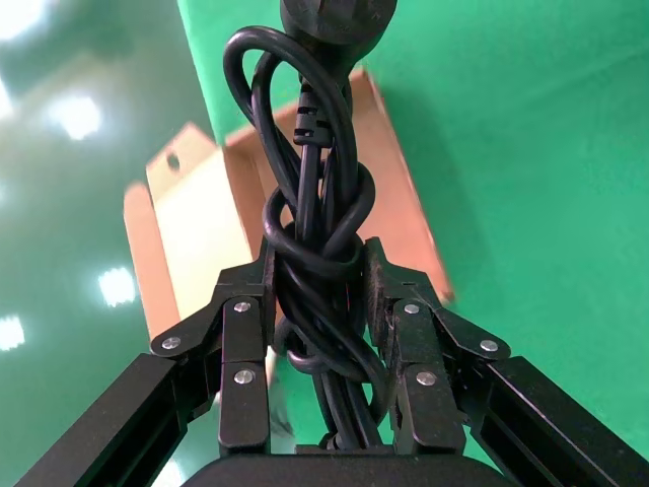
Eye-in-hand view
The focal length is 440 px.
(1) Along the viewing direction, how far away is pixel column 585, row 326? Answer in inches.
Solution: approx. 15.8 in
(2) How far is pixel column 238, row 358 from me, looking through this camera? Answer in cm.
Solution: approx. 10.1 cm
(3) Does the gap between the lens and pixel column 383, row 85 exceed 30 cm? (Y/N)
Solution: Y
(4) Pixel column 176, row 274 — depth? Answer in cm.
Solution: approx. 56.6 cm
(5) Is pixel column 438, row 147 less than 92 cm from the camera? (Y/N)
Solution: Y
